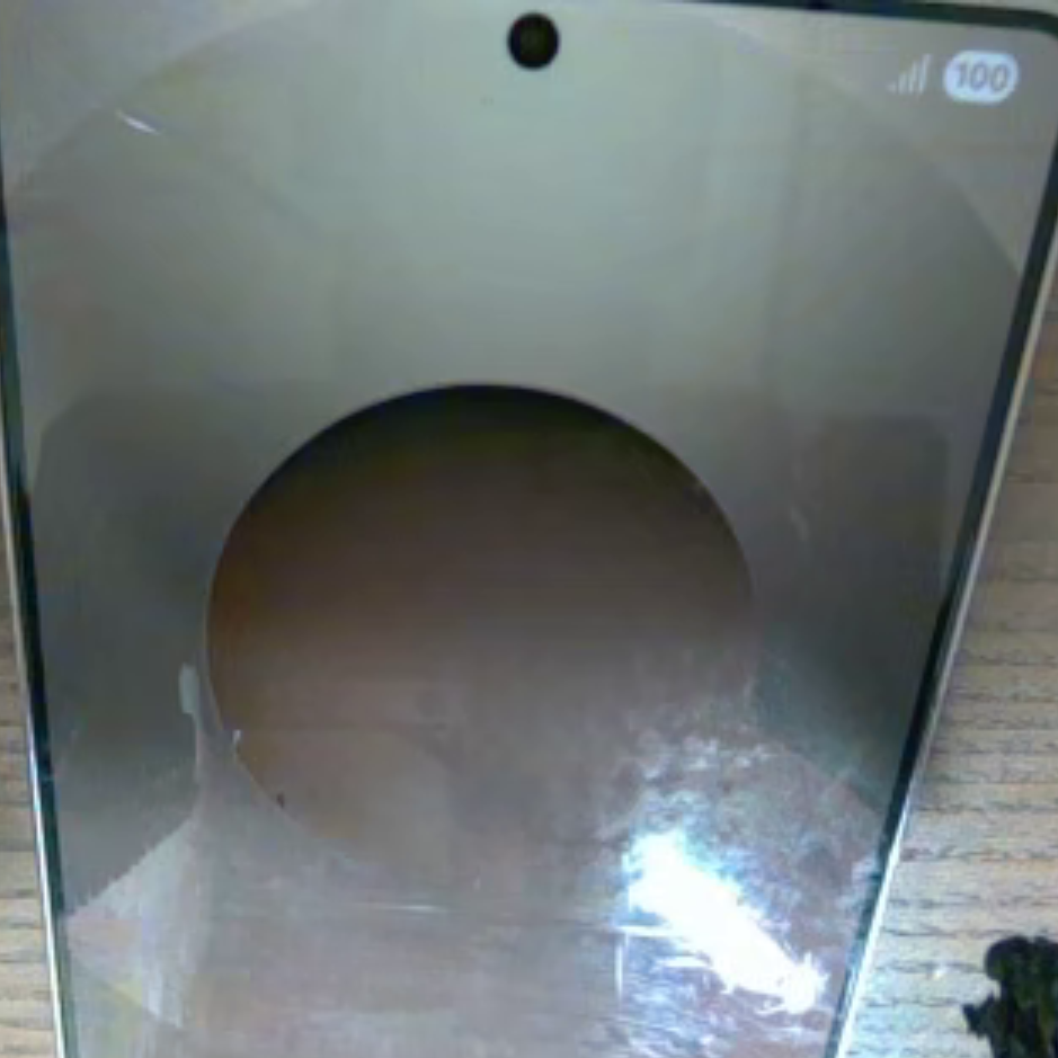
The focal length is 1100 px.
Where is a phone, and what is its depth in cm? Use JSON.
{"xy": [515, 302], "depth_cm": 8.8}
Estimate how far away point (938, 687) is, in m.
0.103
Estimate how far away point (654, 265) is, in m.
0.088
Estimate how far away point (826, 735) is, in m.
0.104
